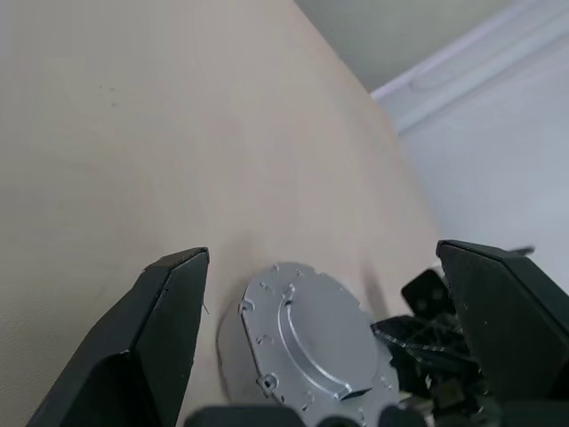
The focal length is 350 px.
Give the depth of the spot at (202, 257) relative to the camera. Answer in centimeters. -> About 9.9 cm.
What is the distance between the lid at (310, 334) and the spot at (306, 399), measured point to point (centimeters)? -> About 2.9 cm.
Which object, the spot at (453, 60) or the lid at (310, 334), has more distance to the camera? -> The spot at (453, 60).
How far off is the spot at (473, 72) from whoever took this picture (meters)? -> About 0.869 m.
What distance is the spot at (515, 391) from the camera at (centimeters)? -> About 7.0 cm.
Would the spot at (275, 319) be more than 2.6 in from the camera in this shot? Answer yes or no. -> Yes.
